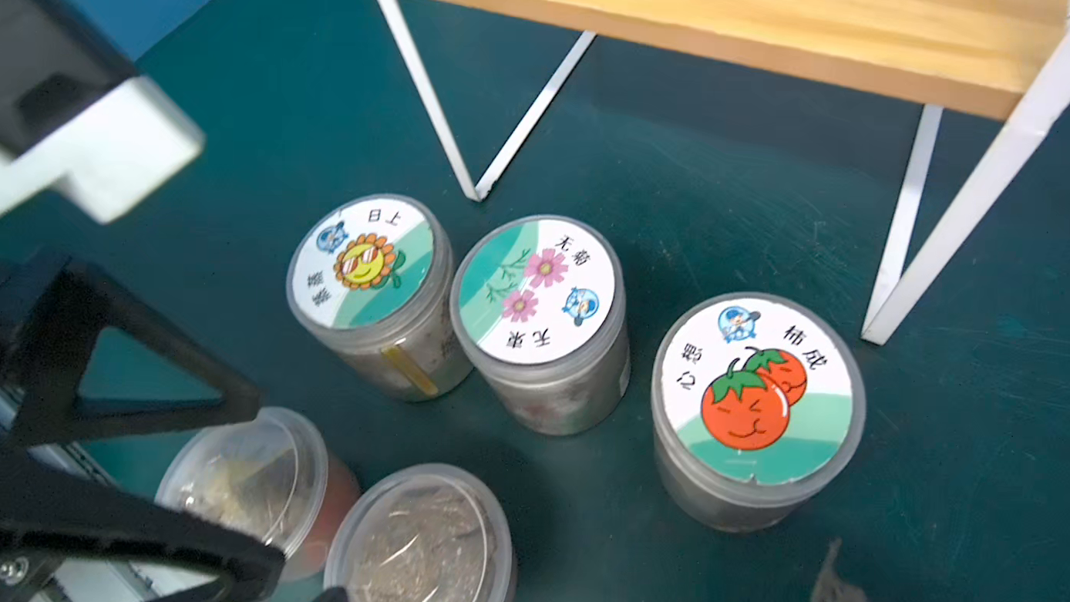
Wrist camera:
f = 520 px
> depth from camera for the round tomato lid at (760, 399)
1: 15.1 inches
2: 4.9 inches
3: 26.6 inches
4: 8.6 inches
4
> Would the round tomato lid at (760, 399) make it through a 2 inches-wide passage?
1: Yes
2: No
2
